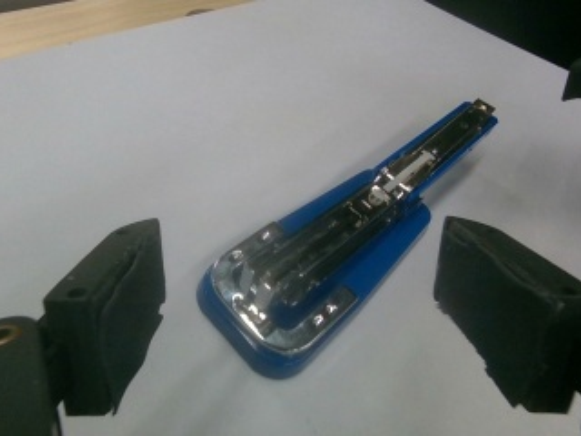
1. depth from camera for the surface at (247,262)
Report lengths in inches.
5.7 in
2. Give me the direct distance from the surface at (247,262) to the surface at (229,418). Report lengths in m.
0.058 m
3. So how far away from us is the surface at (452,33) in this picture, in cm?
43.2 cm
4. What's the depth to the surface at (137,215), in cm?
19.0 cm
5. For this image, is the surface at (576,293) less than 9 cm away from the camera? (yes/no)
yes
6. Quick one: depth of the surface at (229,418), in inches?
5.7 in
